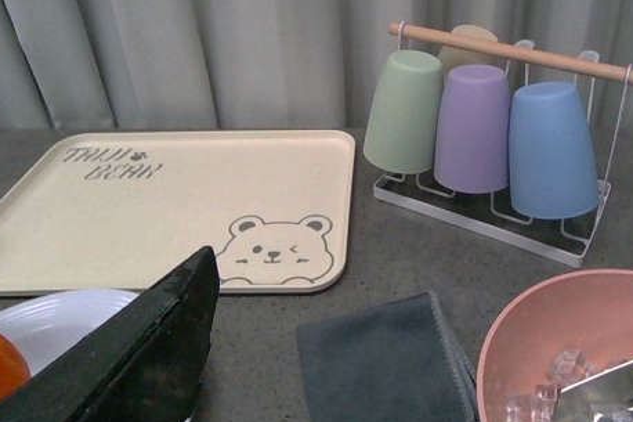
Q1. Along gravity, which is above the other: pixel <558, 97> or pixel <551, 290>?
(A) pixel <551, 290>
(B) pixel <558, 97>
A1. B

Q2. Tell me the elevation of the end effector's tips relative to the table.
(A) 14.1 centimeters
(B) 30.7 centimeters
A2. B

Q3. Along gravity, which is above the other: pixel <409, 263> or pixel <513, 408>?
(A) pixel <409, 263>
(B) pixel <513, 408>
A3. B

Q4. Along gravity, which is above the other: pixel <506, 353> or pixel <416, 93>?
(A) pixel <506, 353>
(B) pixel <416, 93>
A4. B

